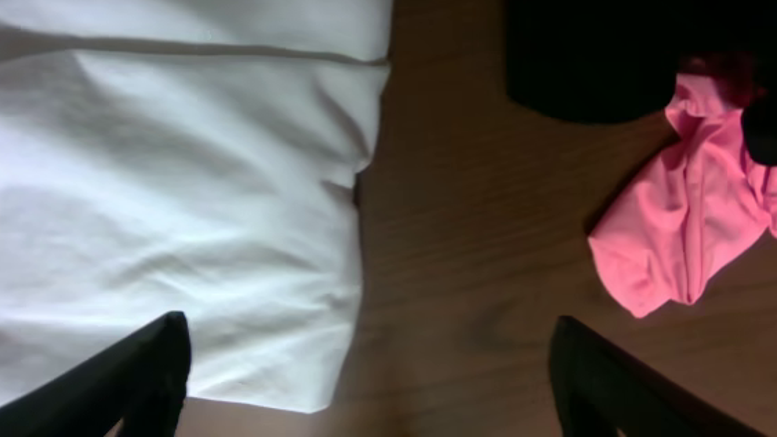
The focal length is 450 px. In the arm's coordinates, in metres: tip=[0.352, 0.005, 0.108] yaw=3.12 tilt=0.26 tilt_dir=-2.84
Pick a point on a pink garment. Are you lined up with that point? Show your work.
Pink garment: pixel (697, 207)
Where the gripper would land: (306, 174)
Error right in the image ~ 0.203 m
Error up in the image ~ -0.024 m
Image right, in the arm's axes = (cos(yaw), sin(yaw)) = (cos(3.12), sin(3.12)) = (-1.000, 0.022)
Image up, in the arm's axes = (-sin(yaw), cos(yaw)) = (-0.022, -1.000)
Move = error right * image right + error up * image up = 0.203 * (-1.000, 0.022) + (-0.024) * (-0.022, -1.000) = (-0.202, 0.028) m
Target = tip + move = (0.352, 0.005) + (-0.202, 0.028) = (0.150, 0.033) m
Distance to move = sqrt((-0.202)**2 + 0.028**2) = 0.204 m
Lined up (within 0.02 m)? 0.204 >= 0.02, so no
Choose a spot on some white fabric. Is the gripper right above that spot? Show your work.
White fabric: pixel (158, 97)
Where the gripper would land: (306, 174)
Error right in the image ~ -0.058 m
Error up in the image ~ 0.037 m
Image right, in the arm's axes = (cos(yaw), sin(yaw)) = (cos(3.12), sin(3.12)) = (-1.000, 0.022)
Image up, in the arm's axes = (-sin(yaw), cos(yaw)) = (-0.022, -1.000)
Move = error right * image right + error up * image up = -0.058 * (-1.000, 0.022) + 0.037 * (-0.022, -1.000) = (0.057, -0.038) m
Target = tip + move = (0.352, 0.005) + (0.057, -0.038) = (0.409, -0.033) m
Distance to move = sqrt(0.057**2 + (-0.038)**2) = 0.069 m
Lined up (within 0.02 m)? 0.069 >= 0.02, so no
